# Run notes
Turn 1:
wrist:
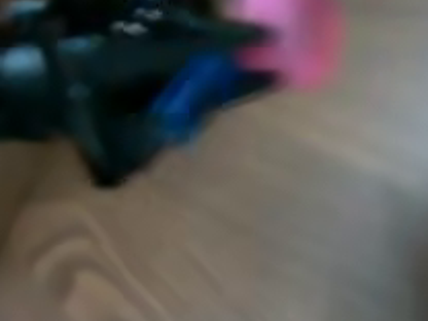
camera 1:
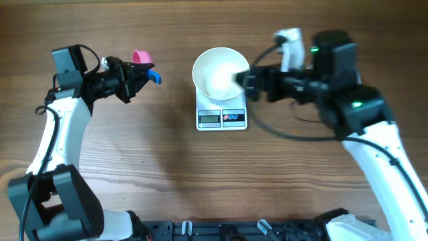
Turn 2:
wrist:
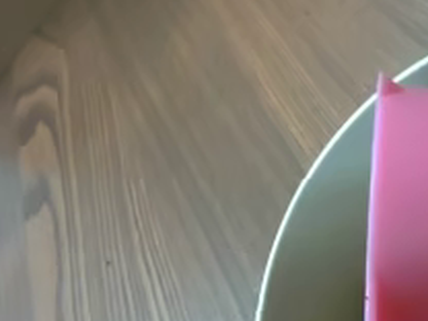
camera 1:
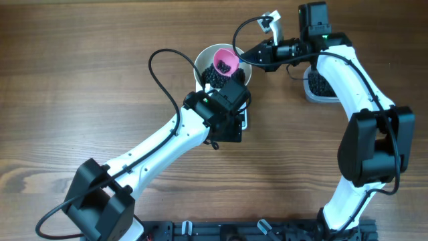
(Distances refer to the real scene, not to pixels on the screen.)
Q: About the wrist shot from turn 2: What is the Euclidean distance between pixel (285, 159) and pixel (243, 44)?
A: 131 millimeters
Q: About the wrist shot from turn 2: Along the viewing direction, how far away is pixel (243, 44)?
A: 516 millimeters
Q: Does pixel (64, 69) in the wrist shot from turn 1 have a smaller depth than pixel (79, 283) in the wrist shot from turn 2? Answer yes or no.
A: yes
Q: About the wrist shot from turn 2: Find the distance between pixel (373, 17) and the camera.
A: 412 millimeters
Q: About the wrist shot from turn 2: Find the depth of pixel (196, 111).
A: 528 millimeters
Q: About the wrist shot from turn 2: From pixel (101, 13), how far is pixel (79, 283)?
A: 326 millimeters
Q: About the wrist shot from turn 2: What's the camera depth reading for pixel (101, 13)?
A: 761 millimeters
